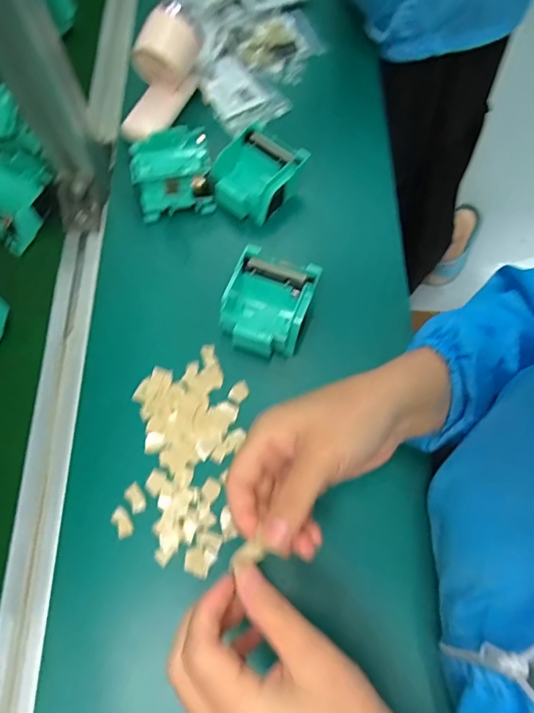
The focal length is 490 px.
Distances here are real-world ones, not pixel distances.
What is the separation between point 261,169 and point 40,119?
0.661 feet

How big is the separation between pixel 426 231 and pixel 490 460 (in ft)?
2.86

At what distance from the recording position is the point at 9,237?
0.48m

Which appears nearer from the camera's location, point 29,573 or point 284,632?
point 284,632

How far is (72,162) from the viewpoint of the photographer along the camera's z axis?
0.45 m

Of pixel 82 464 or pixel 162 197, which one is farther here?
pixel 162 197

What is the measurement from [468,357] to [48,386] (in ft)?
1.13

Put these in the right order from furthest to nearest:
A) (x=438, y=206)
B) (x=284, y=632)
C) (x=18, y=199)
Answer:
(x=438, y=206) → (x=18, y=199) → (x=284, y=632)

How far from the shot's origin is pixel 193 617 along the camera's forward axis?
0.851 feet

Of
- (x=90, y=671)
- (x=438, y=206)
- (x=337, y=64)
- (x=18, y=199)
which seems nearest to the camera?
(x=90, y=671)

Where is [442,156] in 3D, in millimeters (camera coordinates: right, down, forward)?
(308, -352, 863)

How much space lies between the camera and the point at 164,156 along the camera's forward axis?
0.48m

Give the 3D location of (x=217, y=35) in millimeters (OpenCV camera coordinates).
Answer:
(-56, -358, 548)

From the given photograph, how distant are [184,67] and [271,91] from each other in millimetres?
100

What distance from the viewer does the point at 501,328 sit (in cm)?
35.0

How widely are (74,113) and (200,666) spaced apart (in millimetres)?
424

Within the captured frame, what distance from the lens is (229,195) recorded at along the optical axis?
47.7 cm

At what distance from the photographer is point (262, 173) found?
0.49 m

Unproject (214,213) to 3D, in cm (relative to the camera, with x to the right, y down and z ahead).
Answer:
(-5.3, -14.4, 49.3)

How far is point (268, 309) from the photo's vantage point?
44.1 centimetres

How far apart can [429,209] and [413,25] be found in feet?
1.71

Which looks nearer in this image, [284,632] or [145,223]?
[284,632]

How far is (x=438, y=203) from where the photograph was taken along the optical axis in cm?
100.4
